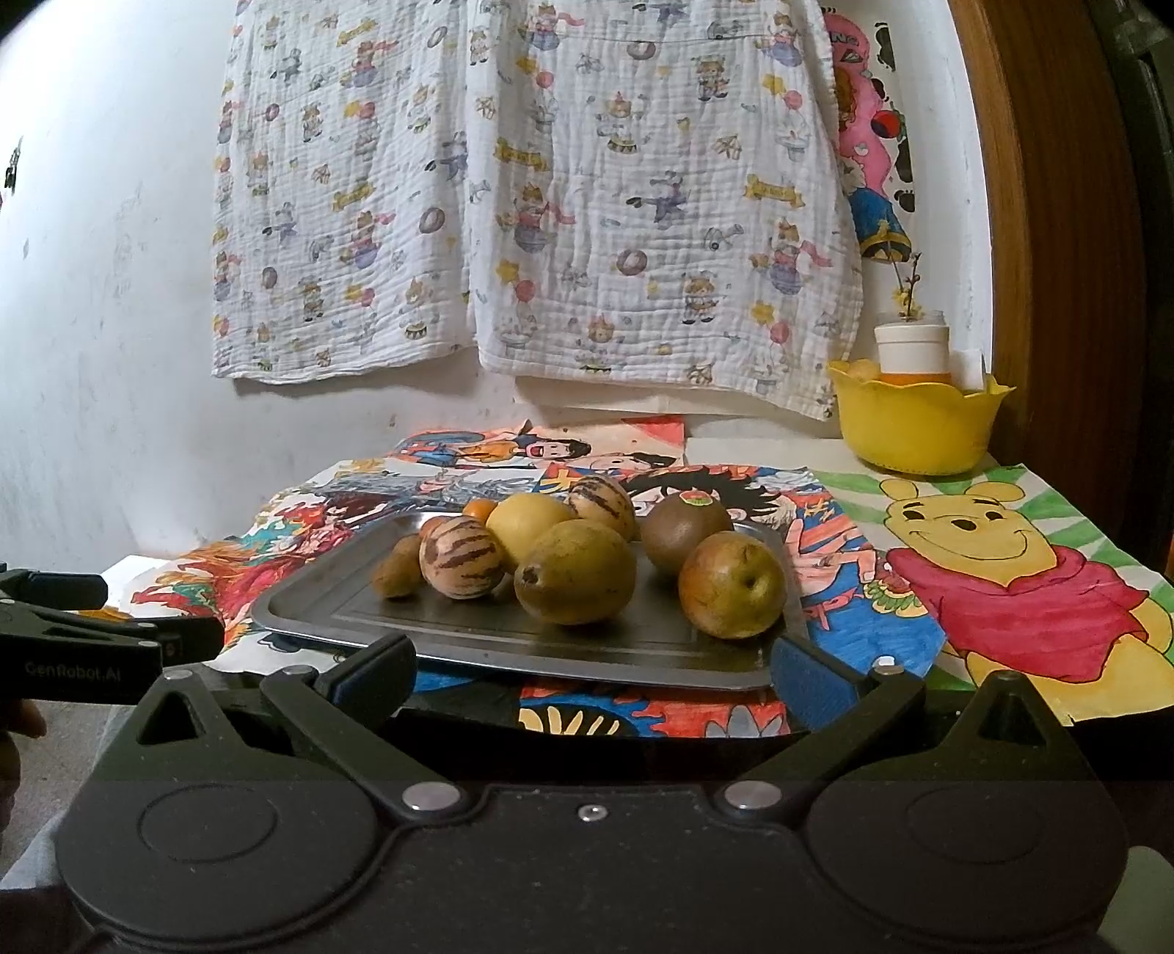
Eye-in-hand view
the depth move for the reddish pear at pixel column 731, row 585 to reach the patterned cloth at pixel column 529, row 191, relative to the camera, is farther
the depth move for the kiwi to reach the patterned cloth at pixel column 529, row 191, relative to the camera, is farther
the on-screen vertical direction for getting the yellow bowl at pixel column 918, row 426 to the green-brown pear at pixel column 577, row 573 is down
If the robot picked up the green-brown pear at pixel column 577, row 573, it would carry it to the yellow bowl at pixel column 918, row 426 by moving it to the right in the frame.
